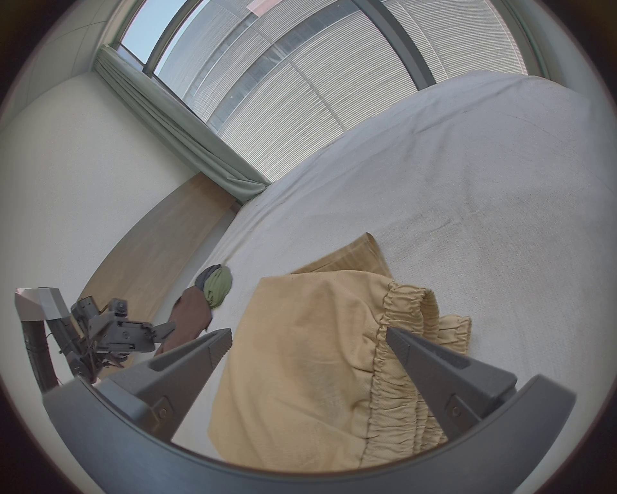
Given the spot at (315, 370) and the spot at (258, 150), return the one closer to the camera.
spot at (315, 370)
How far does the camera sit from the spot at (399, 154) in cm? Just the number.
29.4
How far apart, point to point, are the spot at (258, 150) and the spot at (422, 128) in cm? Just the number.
118.7
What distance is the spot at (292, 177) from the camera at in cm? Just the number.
82.5
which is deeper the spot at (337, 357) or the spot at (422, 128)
spot at (422, 128)
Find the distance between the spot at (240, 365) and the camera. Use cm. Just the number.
16.4
